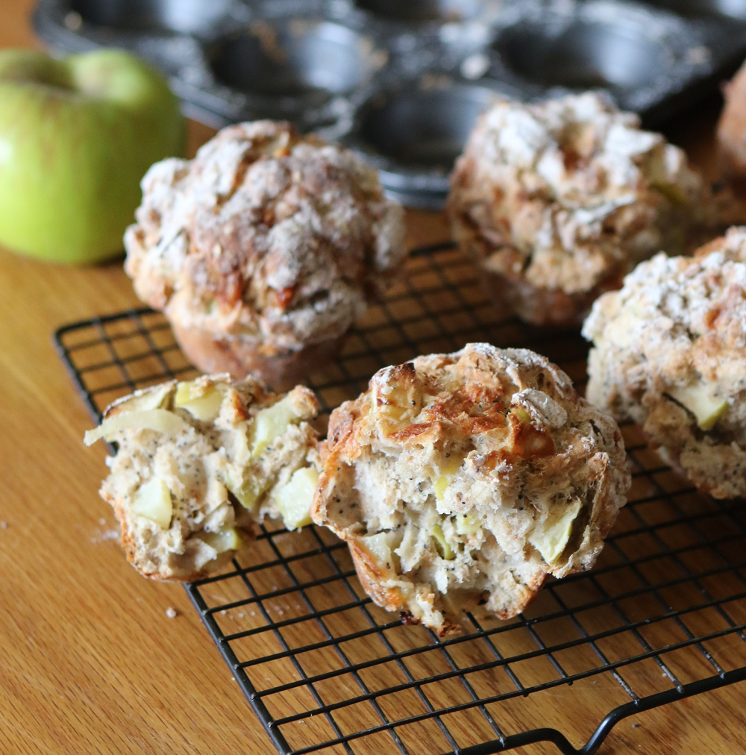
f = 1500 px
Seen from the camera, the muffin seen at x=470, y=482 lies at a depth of 37.7 centimetres.
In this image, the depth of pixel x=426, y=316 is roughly 52.7 centimetres.
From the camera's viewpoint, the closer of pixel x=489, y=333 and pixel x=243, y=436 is pixel x=243, y=436.
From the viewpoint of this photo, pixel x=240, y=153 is 46.7 centimetres away.
